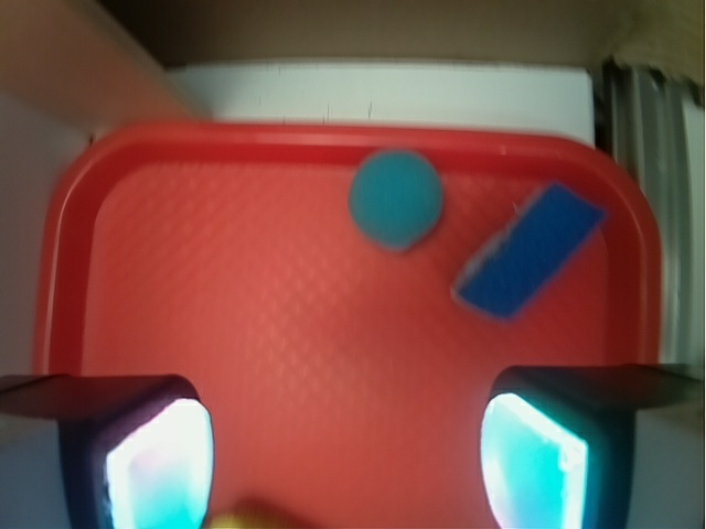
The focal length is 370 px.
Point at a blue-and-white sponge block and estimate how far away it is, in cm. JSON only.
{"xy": [531, 250], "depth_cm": 16.3}
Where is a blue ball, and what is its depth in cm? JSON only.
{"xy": [396, 200], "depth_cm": 15.2}
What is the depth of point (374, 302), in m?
0.179
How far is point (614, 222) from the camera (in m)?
0.167
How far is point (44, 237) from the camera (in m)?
0.192
